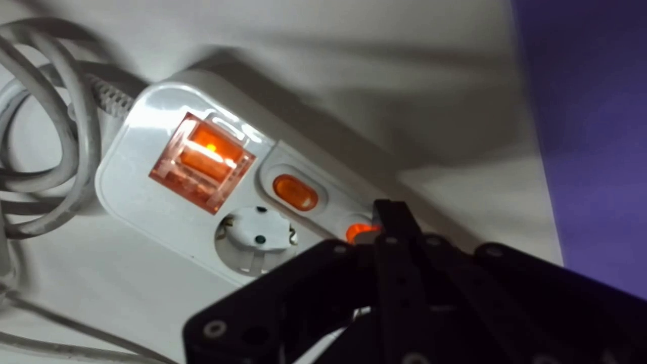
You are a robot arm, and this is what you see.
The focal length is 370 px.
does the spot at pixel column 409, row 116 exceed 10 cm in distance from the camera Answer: yes
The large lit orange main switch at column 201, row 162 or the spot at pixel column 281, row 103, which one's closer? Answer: the large lit orange main switch at column 201, row 162
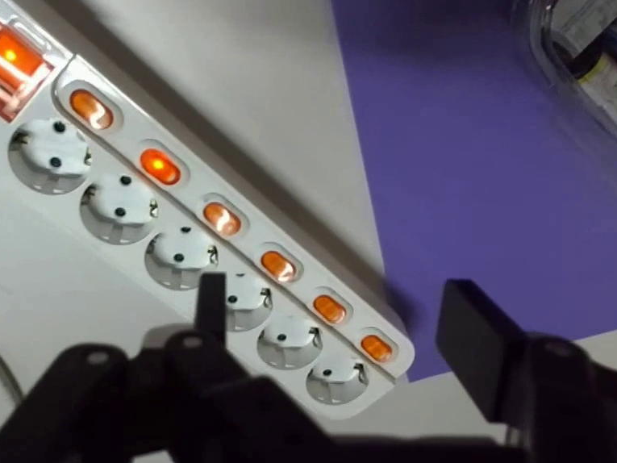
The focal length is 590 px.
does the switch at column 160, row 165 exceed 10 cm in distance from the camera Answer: yes
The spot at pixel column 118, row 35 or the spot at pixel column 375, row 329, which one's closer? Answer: the spot at pixel column 118, row 35
